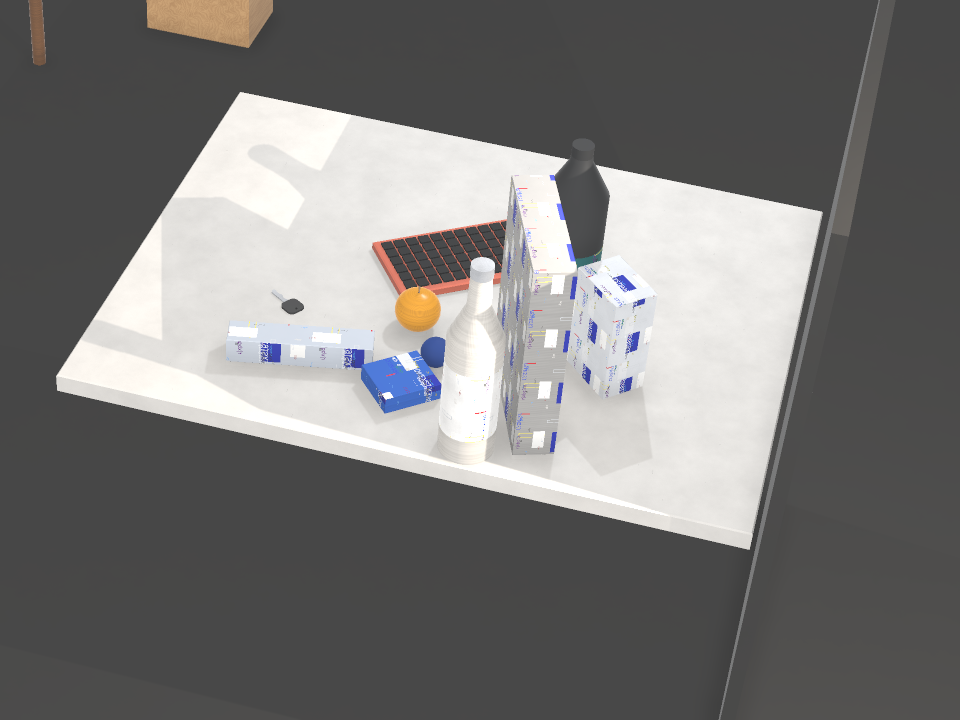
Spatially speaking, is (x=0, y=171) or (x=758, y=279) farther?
(x=0, y=171)

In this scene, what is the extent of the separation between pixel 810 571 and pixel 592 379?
0.831 metres

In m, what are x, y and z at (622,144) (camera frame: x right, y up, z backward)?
(0.303, 0.459, -4.445)

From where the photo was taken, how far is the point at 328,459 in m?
3.627

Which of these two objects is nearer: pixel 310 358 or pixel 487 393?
pixel 487 393

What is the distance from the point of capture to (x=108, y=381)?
9.188 ft

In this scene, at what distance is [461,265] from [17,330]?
3.768 ft

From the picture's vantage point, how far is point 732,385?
289.2cm

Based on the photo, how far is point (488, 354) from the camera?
261.2 centimetres

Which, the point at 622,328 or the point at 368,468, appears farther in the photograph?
the point at 368,468

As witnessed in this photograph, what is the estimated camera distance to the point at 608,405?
2840mm

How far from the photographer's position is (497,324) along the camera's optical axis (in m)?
2.615

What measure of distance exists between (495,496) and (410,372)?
0.806 meters

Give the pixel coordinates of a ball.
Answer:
(433, 352)

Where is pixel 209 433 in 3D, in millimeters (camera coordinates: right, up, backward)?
(-473, -129, -3654)

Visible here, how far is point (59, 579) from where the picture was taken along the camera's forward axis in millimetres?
3363

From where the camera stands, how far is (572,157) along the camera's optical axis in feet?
9.082

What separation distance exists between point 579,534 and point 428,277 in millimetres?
716
